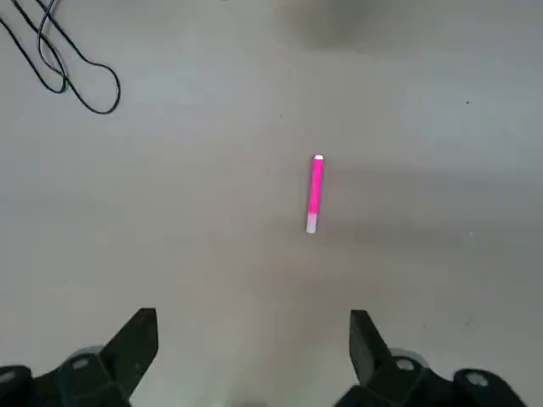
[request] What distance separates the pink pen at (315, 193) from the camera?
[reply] That's 0.549 metres.
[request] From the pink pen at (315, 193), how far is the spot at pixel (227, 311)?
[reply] They're about 0.277 metres apart.
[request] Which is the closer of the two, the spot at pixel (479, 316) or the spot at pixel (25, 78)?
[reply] The spot at pixel (25, 78), it seems.
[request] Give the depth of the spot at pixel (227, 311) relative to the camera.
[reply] Its depth is about 0.618 metres.
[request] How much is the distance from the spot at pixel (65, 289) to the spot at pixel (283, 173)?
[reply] Roughly 0.465 metres in a straight line.
